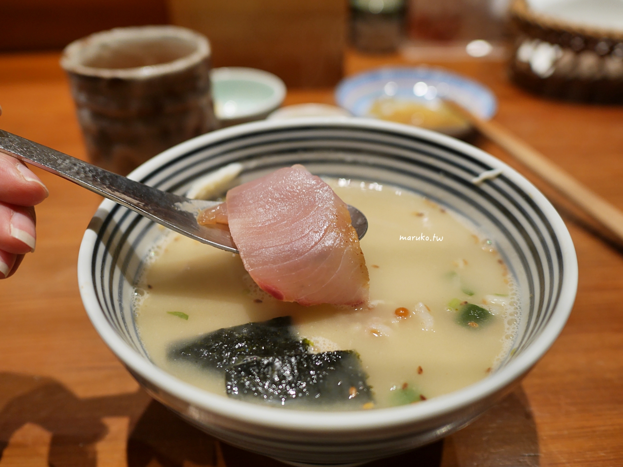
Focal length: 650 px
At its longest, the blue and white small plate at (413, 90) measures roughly 4.0 inches.
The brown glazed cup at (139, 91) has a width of 2.8 inches.
